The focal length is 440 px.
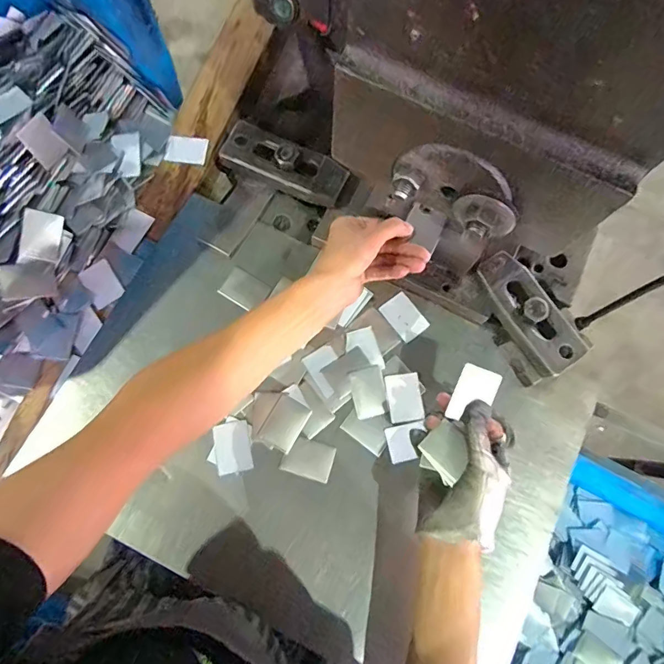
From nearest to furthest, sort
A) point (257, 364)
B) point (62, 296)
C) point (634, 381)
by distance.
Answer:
point (257, 364)
point (62, 296)
point (634, 381)

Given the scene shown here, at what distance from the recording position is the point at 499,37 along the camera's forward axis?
188 millimetres

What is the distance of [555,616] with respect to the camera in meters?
0.565

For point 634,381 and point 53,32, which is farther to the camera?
point 634,381

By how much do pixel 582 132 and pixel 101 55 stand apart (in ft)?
1.683

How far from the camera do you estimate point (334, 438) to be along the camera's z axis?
1.446ft

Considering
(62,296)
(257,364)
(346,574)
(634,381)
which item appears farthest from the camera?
(634,381)

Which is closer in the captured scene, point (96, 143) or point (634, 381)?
point (96, 143)

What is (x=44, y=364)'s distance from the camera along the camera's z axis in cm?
45.9

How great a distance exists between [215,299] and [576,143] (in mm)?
363

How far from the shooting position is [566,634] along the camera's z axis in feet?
1.828

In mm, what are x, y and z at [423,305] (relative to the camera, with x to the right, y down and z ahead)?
(100, -29, 487)

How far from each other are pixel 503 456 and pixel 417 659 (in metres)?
0.169

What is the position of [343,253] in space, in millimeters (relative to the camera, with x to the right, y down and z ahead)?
(10, -68, 381)

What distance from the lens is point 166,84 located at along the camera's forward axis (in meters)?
0.508

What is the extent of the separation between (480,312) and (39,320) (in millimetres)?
471

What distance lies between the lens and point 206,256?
1.610 feet

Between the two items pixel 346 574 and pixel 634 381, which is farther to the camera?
pixel 634 381

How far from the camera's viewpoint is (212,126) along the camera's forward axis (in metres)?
0.541

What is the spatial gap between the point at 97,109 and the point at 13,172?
0.420 ft

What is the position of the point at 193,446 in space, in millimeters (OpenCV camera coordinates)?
(-136, 112, 434)

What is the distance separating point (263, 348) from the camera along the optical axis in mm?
349

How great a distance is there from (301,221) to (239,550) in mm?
345
